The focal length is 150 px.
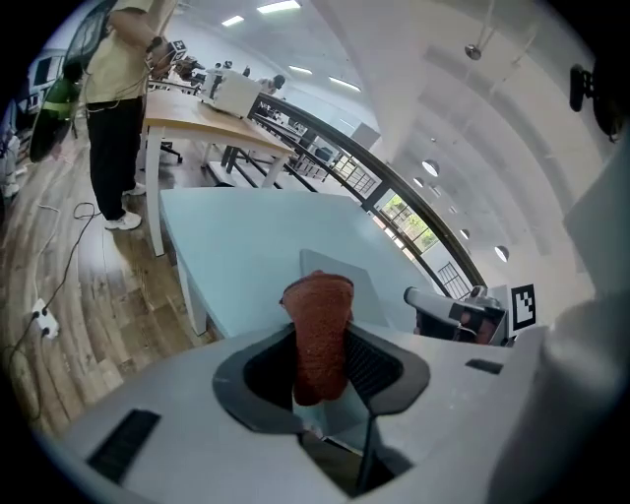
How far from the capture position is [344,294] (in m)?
0.094

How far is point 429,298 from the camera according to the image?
6.30 inches

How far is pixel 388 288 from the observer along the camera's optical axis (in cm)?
33.7

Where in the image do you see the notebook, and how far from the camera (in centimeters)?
(370, 290), 25.4 centimeters

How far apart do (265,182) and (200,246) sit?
0.959 meters

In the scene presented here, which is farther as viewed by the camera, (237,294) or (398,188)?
(398,188)

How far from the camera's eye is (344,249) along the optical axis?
32.8 centimetres

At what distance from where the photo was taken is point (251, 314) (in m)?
0.127

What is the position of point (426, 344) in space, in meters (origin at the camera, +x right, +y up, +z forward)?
(0.051, -0.043, 0.052)

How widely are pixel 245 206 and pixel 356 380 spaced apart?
0.254m

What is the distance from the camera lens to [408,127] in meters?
3.465

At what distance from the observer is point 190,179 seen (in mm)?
1153

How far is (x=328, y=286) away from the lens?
9.2cm

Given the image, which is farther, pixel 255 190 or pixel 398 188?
pixel 398 188

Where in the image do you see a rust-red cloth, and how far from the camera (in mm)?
(320, 331), 81 mm

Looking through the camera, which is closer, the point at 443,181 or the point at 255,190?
the point at 255,190

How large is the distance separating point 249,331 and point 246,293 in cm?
3.7

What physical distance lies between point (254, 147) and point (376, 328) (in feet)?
2.840

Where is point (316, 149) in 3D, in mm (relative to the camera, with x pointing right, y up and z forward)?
(17, 2417, 3137)
